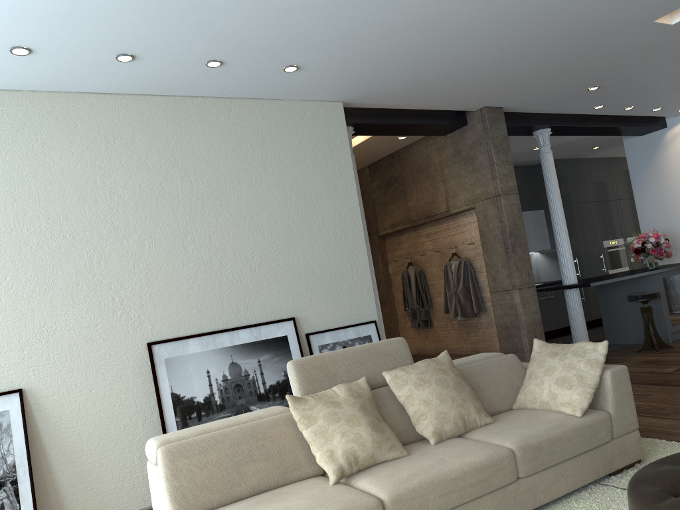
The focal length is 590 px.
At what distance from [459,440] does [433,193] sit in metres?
4.39

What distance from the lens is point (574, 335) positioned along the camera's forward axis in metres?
7.22

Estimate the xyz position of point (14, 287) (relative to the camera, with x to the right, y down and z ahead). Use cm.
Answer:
(-214, 21, 388)

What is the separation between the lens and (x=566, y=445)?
308 centimetres

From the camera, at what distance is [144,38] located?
11.8 feet

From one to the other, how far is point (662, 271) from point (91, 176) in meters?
6.75

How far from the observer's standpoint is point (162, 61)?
3.97 meters

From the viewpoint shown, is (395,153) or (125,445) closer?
(125,445)

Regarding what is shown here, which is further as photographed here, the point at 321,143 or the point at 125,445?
the point at 321,143

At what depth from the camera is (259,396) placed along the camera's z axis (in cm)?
449

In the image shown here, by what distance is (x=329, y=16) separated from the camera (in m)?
3.72

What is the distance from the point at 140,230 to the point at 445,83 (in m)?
2.96

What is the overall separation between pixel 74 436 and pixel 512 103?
5226mm

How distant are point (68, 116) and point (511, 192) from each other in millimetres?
4333

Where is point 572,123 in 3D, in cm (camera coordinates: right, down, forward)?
(293, -167, 744)

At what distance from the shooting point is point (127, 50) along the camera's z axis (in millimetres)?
3730

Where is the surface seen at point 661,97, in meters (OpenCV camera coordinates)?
(3.89, -1.91, 7.12)

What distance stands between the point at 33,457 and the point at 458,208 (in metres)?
4.86

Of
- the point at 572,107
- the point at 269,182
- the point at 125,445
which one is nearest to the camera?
the point at 125,445

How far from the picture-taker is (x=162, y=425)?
13.4 ft

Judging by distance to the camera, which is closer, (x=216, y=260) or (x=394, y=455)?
(x=394, y=455)

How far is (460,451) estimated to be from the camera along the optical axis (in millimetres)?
2939

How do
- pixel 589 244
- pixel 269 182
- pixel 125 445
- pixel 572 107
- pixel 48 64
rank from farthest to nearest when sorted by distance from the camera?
pixel 589 244 → pixel 572 107 → pixel 269 182 → pixel 125 445 → pixel 48 64
